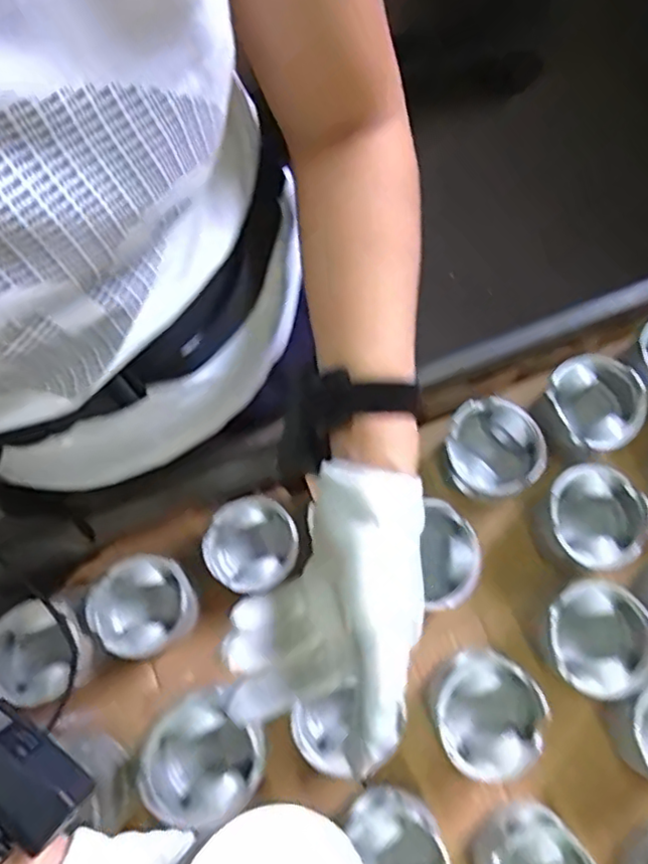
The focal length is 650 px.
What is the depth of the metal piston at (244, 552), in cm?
69.7
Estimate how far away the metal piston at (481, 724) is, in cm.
57.9
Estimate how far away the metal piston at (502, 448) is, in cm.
65.7
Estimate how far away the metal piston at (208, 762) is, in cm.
54.8
